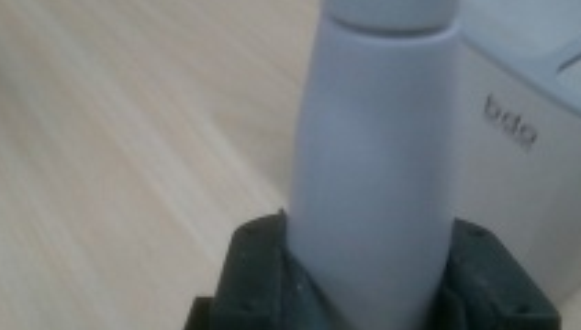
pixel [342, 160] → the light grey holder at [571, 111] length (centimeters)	11.1
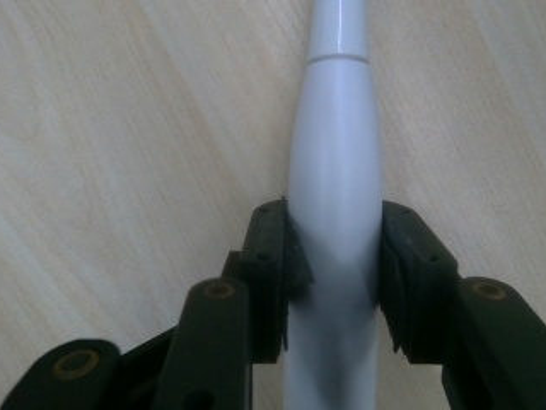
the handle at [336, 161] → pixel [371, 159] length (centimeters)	0.8
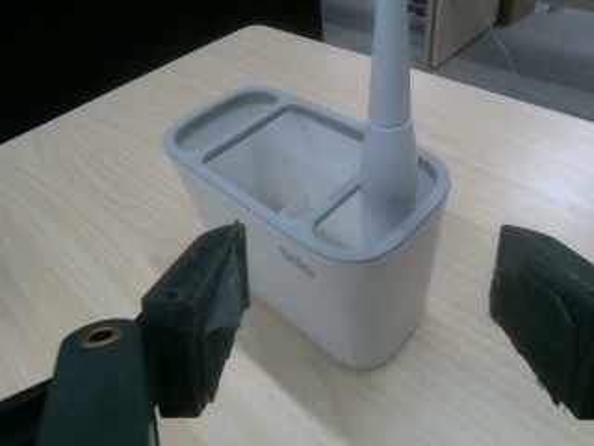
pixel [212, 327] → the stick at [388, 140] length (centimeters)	9.8
